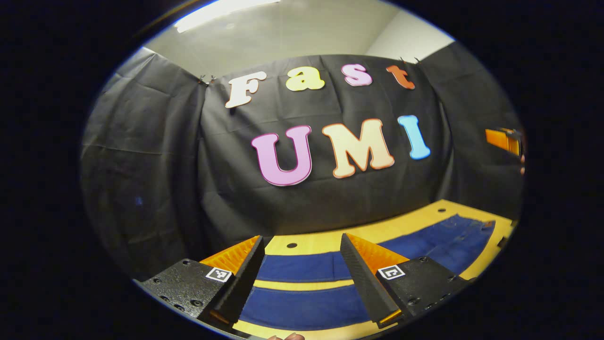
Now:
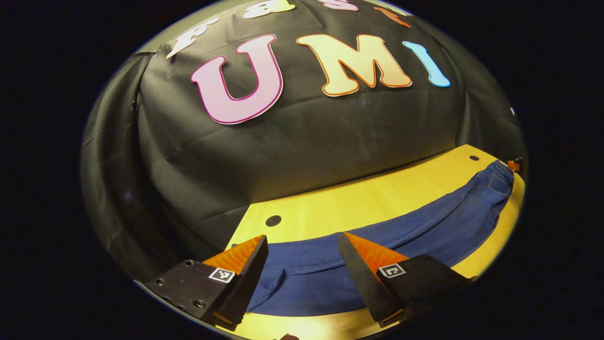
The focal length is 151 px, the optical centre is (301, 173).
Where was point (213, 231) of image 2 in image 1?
hidden
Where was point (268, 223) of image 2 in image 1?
[288, 246]
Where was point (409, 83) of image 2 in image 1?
[392, 162]
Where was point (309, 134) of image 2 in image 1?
[322, 198]
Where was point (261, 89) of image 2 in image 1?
[298, 169]
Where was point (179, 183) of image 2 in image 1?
[224, 212]
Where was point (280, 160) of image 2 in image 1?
[302, 211]
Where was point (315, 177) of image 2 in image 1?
[322, 224]
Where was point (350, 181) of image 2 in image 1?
[344, 228]
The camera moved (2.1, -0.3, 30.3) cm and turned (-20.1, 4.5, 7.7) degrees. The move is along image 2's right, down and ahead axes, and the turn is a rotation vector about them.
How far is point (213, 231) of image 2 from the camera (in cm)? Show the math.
Match in image 1: hidden, so can't triangulate
Depth by eye ≈ 59.0 cm
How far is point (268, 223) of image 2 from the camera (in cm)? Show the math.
Match in image 1: (288, 246)
Lens distortion: too large to triangulate
Depth by eye ≈ 42.4 cm
